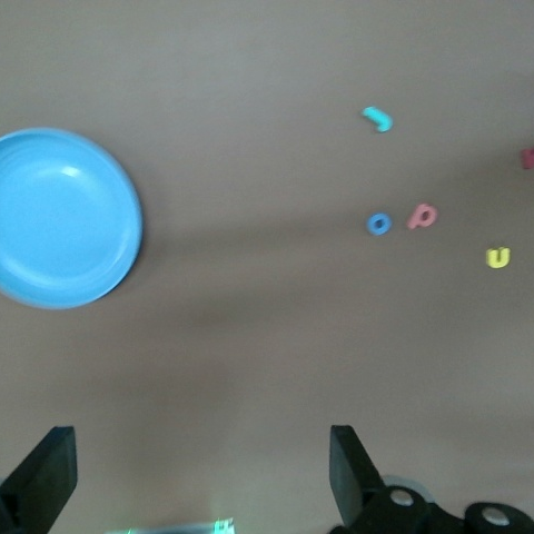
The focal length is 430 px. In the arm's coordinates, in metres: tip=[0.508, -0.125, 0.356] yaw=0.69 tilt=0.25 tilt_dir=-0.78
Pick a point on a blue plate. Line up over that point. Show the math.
Blue plate: pixel (50, 218)
Spot straight below the gripper: (214, 224)
Offset right in the image ≈ -0.186 m
Offset up in the image ≈ 0.013 m
Image right, in the arm's axes = (cos(yaw), sin(yaw)) = (cos(0.69), sin(0.69)) = (0.771, 0.637)
Image up, in the arm's axes = (-sin(yaw), cos(yaw)) = (-0.637, 0.771)
Move = offset right × image right + offset up × image up = -0.186 × (0.771, 0.637) + 0.013 × (-0.637, 0.771) = (-0.152, -0.108) m
Goal = tip + move = (0.508, -0.125) + (-0.152, -0.108) = (0.356, -0.233) m
Distance to move = √((-0.152)² + (-0.108)²) = 0.186 m
Lined up before moving (within 0.02 m)? 0.186 ≥ 0.02, so no
